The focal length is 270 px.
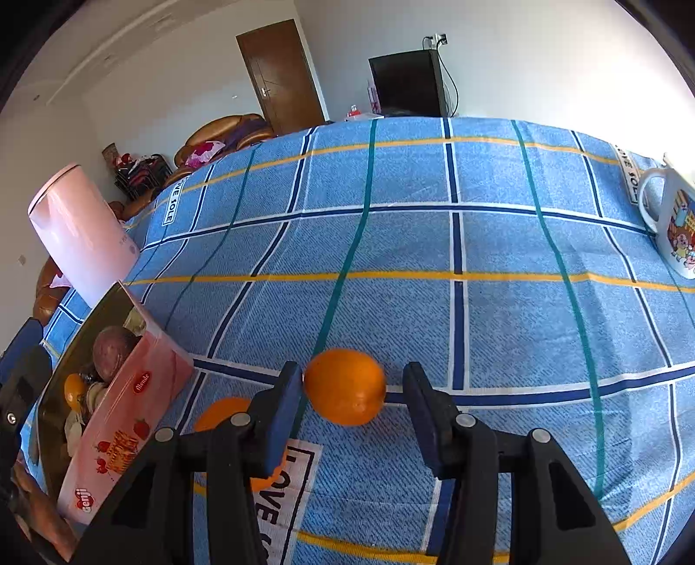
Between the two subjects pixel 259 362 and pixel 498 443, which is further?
pixel 259 362

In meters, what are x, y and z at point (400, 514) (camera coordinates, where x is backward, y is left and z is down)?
(-0.085, -0.021, 0.091)

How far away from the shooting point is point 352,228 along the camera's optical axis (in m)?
0.216

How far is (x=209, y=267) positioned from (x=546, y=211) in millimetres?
319

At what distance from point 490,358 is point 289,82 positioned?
14.531 feet

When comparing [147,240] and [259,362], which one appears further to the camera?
[147,240]

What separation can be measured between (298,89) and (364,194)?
4256 millimetres

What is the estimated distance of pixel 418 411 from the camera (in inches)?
3.48

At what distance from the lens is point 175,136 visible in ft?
8.919

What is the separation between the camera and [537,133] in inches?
7.27

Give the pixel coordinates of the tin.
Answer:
[126, 391]

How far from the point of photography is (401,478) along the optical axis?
0.313 feet

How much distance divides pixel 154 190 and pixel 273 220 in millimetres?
3735

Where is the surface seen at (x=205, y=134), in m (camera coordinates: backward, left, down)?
(-2.656, 1.920, -2.180)

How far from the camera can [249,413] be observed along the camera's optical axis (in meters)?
0.079

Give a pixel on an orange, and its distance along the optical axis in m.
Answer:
(345, 386), 0.104 m

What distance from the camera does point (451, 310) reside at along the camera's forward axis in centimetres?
14.6

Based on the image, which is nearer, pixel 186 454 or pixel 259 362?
pixel 186 454

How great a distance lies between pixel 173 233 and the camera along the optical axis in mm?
311
